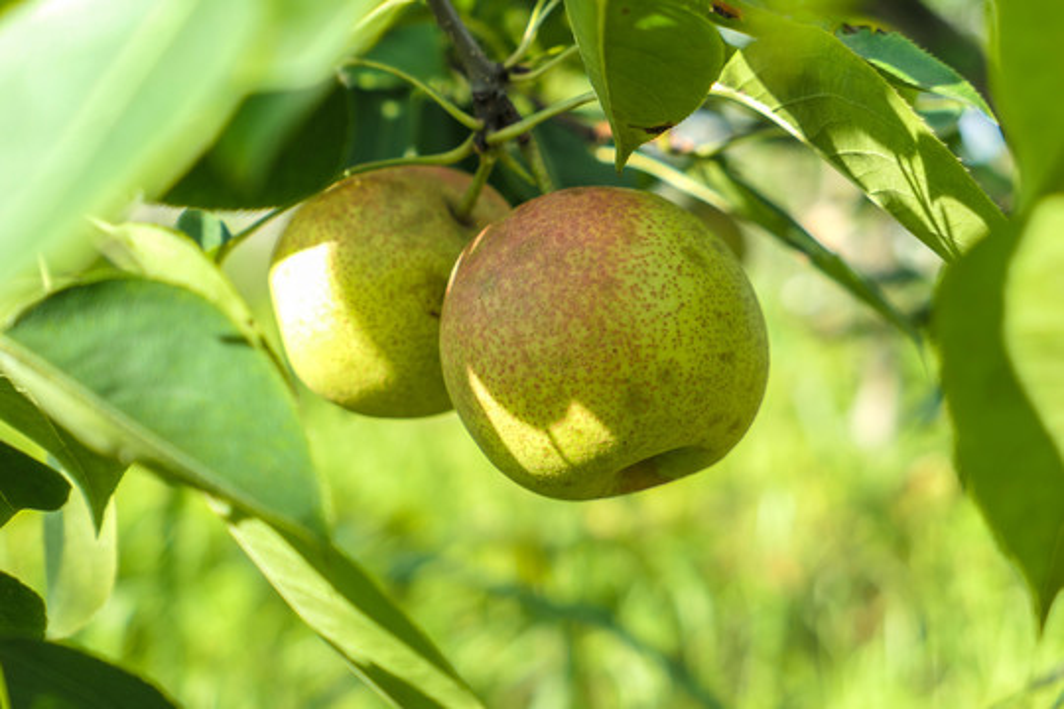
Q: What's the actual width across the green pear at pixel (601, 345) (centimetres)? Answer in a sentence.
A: Edge to edge, the green pear at pixel (601, 345) spans 7.0 centimeters.
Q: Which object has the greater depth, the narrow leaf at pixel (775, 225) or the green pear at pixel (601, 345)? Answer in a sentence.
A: Of the narrow leaf at pixel (775, 225) and the green pear at pixel (601, 345), the one sitting further away is the narrow leaf.
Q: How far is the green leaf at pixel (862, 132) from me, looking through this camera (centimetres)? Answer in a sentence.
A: The green leaf at pixel (862, 132) has a depth from the camera of 31.1 centimeters.
